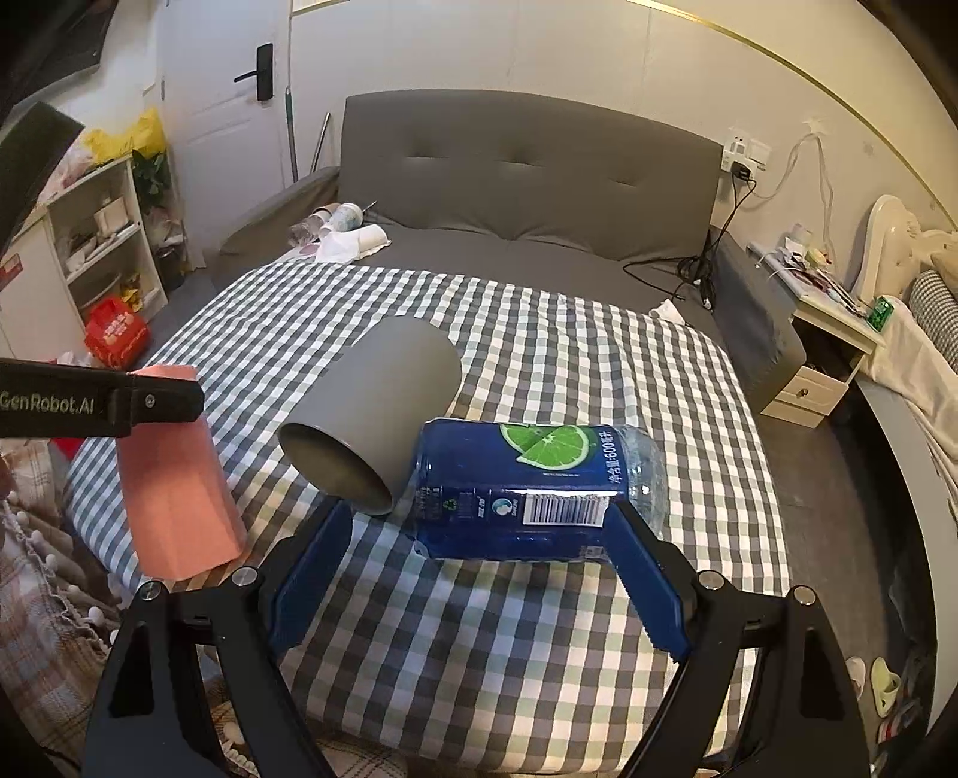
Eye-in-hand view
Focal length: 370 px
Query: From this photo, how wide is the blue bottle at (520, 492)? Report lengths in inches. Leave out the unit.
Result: 2.3
